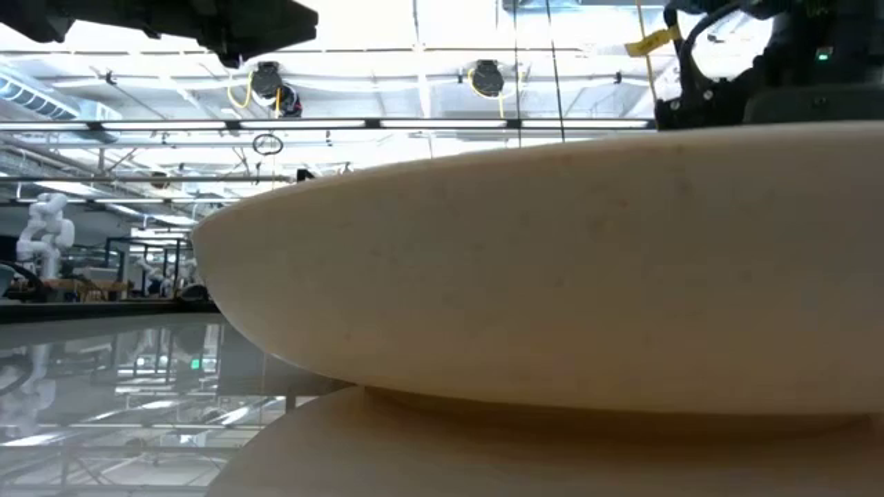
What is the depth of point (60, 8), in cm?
36.3
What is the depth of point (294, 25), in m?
0.402
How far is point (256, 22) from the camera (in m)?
0.380
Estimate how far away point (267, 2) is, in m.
0.386
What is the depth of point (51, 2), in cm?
35.5
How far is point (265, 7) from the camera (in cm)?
38.6
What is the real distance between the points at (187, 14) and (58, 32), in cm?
10.2
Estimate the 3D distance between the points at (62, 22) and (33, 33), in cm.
5.1
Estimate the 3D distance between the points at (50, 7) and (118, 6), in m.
0.047
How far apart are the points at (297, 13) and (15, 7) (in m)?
0.222
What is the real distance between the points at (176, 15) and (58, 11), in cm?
8.9
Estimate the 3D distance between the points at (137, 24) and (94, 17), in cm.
3.2
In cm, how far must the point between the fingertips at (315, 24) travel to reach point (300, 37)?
2.4
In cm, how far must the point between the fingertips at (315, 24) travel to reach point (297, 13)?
3.1
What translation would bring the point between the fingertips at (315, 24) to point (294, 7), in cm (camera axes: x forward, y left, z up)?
-3.1, 0.9, -0.1
